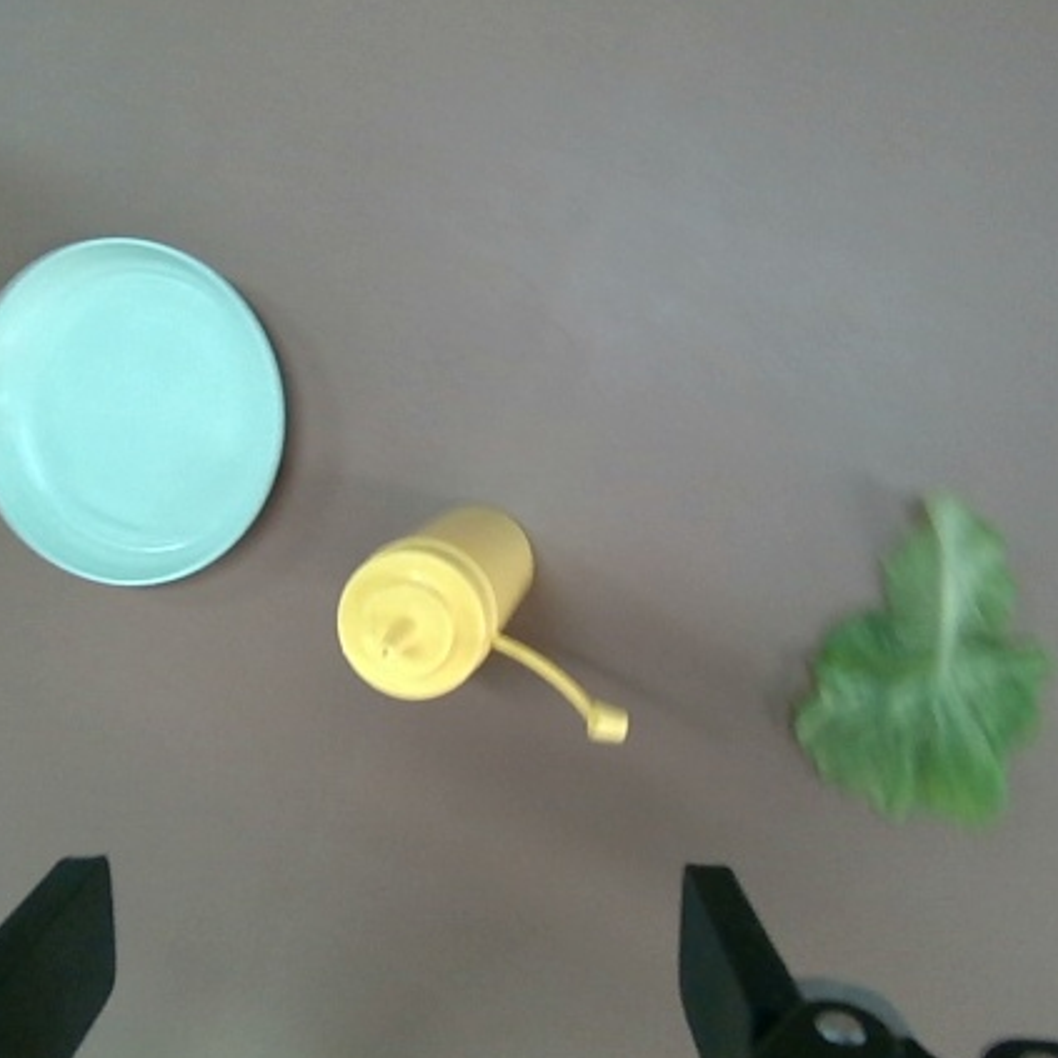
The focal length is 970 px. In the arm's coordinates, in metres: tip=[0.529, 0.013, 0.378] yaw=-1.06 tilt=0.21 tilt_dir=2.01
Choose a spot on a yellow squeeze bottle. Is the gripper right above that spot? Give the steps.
Yellow squeeze bottle: at (423, 611)
Going straight down, the gripper lands at: (590, 571)
Error right in the picture ≈ -0.051 m
Error up in the picture ≈ 0.007 m (measured in the arm's xy plane; from this camera angle, the point appears below the landing spot)
Picture right, in the arm's axes = (cos(yaw), sin(yaw)) = (cos(-1.06), sin(-1.06)) = (0.489, -0.872)
Picture up, in the arm's axes = (-sin(yaw), cos(yaw)) = (0.872, 0.489)
Move = error right · picture right + error up · picture up = -0.051 · (0.489, -0.872) + 0.007 · (0.872, 0.489) = (-0.019, 0.048) m
Target = tip + move = (0.529, 0.013) + (-0.019, 0.048) = (0.510, 0.061) m
Length of the move = √((-0.019)² + 0.048²) = 0.052 m
Lined up (within 0.02 m)? 0.052 ≥ 0.02, so no
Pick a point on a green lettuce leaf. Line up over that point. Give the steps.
Green lettuce leaf: at (911, 719)
Going straight down, the gripper lands at: (590, 571)
Error right in the picture ≈ 0.168 m
Error up in the picture ≈ -0.073 m
Picture right, in the arm's axes = (cos(yaw), sin(yaw)) = (cos(-1.06), sin(-1.06)) = (0.489, -0.872)
Picture up, in the arm's axes = (-sin(yaw), cos(yaw)) = (0.872, 0.489)
Move = error right · picture right + error up · picture up = 0.168 · (0.489, -0.872) + (-0.073) · (0.872, 0.489) = (0.018, -0.182) m
Target = tip + move = (0.529, 0.013) + (0.018, -0.182) = (0.547, -0.169) m
Length of the move = √(0.018² + (-0.182)²) = 0.183 m
Lined up to begin with (within 0.02 m)? 0.183 ≥ 0.02, so no
